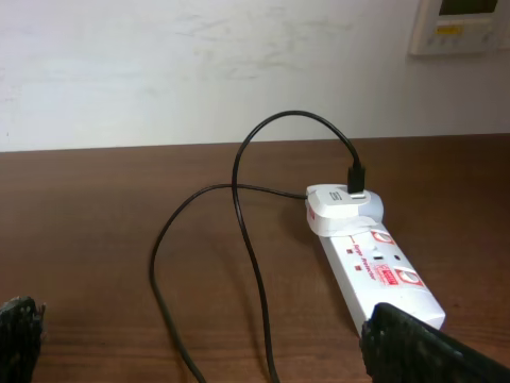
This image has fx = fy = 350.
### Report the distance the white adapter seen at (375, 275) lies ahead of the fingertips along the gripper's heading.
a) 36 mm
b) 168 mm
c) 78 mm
b

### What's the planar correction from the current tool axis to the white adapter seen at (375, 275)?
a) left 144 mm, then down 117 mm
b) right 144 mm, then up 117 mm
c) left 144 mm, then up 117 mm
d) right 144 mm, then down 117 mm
d

